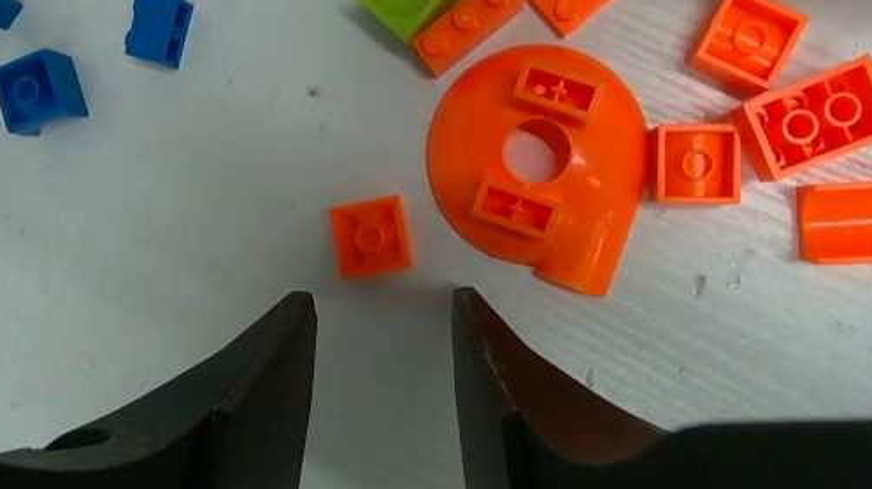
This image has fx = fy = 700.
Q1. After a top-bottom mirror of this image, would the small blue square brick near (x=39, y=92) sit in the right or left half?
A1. Left.

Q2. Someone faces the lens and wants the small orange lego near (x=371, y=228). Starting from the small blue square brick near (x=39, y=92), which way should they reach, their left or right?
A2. Left.

